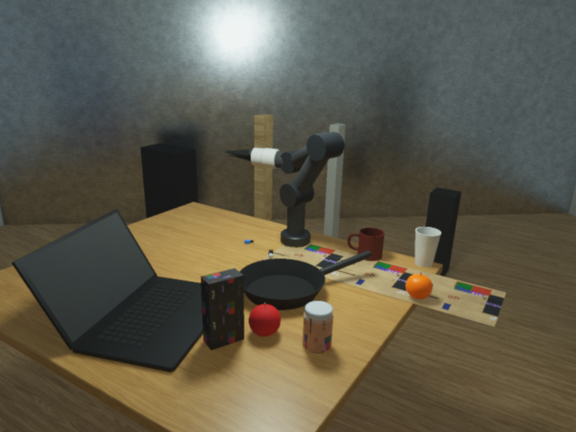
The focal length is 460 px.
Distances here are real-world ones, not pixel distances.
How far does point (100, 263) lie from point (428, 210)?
213.3 centimetres

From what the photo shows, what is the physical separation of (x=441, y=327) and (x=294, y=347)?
61.65 inches

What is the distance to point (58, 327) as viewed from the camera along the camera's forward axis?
987 mm

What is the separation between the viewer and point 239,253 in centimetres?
150.3

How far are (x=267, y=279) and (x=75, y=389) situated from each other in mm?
1105

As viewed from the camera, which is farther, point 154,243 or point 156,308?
point 154,243

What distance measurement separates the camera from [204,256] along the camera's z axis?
1479 millimetres

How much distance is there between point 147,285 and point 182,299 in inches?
5.09

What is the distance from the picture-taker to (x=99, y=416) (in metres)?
1.75

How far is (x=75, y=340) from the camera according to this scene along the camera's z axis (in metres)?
1.01

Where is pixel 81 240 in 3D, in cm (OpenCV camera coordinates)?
(-50.0, 6.0, 112.9)

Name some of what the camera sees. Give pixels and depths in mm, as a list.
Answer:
- pan [289,281]: 1326 mm
- laptop [113,297]: 1149 mm
- jar [318,327]: 988 mm
- box [223,308]: 1001 mm

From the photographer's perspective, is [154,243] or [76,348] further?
[154,243]

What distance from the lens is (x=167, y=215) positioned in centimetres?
182.9

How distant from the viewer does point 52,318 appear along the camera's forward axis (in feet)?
3.22

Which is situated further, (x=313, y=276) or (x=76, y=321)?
(x=313, y=276)

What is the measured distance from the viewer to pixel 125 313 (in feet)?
3.71

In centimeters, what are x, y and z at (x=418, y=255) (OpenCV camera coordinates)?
(40.6, 12.3, 143.7)
